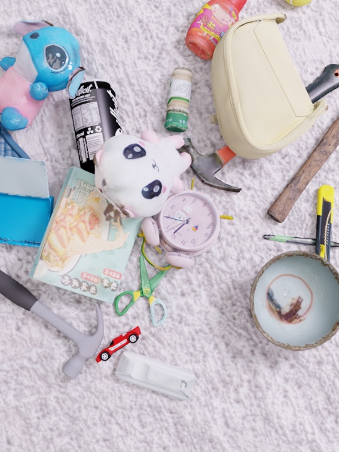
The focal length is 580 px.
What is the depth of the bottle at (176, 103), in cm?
101.1
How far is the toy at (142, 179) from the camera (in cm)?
92.6
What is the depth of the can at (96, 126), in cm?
98.1
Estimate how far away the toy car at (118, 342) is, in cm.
97.1
